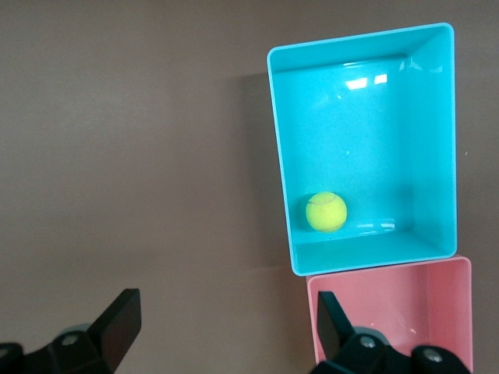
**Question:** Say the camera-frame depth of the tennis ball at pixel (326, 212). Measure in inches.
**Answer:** 18.7 inches

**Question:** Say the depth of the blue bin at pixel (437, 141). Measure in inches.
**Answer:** 17.4 inches

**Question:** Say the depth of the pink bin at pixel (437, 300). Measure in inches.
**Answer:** 20.6 inches

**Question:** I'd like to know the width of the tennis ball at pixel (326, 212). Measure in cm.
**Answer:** 6.6 centimetres

